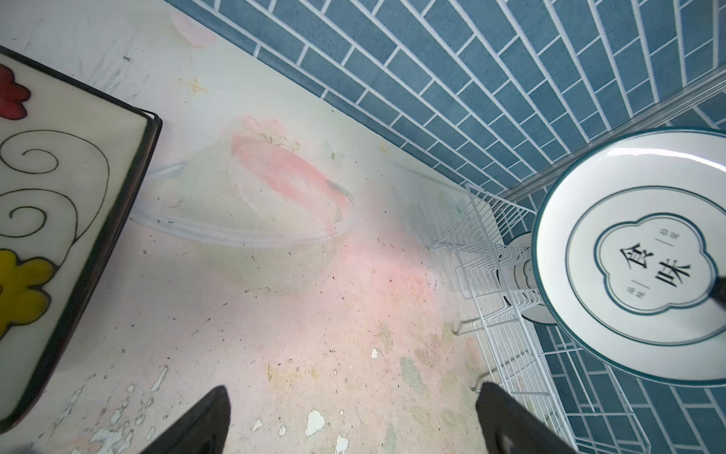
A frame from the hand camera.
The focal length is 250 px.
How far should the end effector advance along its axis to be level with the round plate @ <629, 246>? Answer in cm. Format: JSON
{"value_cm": 18.6}
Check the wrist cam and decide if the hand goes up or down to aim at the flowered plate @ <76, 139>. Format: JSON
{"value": "up"}
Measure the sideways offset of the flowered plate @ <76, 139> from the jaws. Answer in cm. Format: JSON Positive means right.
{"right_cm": -19.4}
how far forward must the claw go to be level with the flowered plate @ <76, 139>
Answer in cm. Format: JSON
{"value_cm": 13.6}
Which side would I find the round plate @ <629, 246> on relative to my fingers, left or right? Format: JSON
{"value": "right"}
